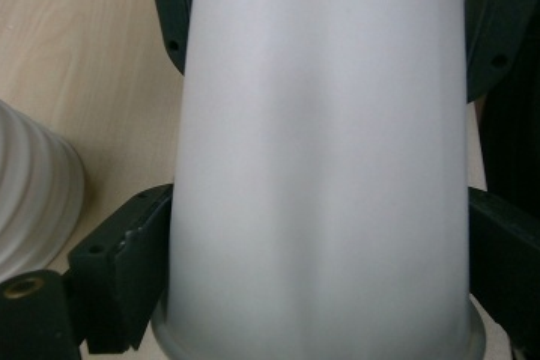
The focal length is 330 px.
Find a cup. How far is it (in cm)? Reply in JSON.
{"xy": [319, 149], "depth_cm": 5.5}
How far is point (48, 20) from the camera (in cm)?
20.7
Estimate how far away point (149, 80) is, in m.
0.187
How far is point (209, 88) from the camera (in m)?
0.065
